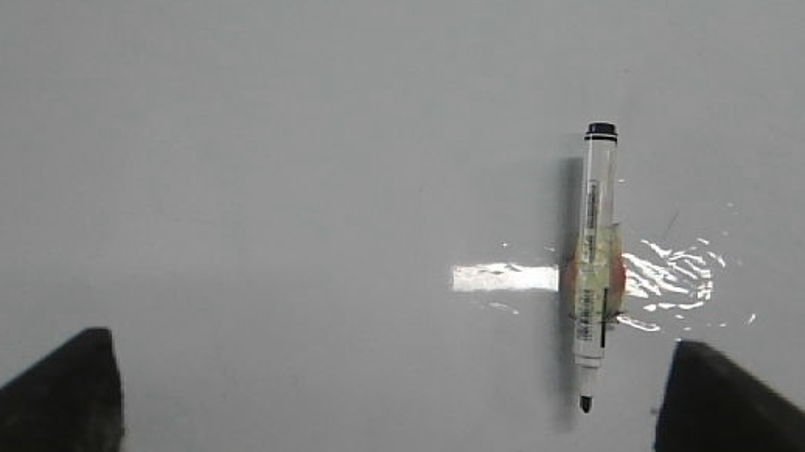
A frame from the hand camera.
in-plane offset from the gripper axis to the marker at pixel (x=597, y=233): Right: 100 millimetres, down: 84 millimetres
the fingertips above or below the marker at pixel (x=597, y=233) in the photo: Below
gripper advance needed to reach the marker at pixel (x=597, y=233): 232 millimetres
